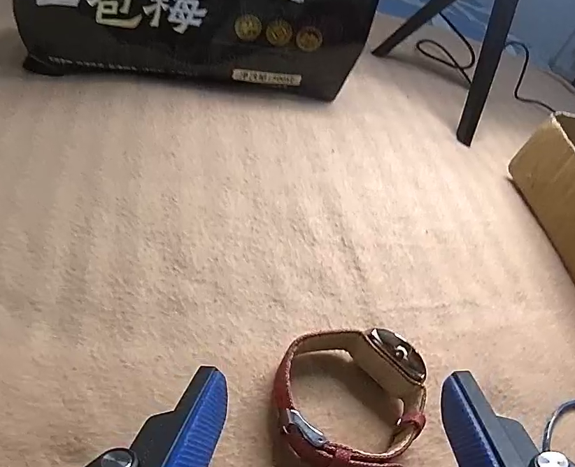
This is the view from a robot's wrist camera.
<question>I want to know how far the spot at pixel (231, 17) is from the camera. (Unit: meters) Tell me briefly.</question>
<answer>Relative to the camera, the spot at pixel (231, 17) sits at a depth of 0.245m.</answer>
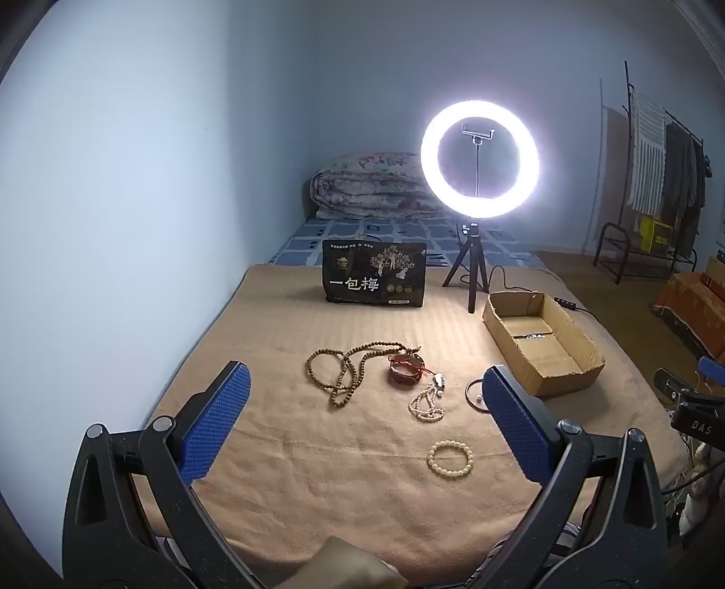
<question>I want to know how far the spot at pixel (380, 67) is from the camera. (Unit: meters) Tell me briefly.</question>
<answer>Relative to the camera, the spot at pixel (380, 67) sits at a depth of 1.327m.</answer>
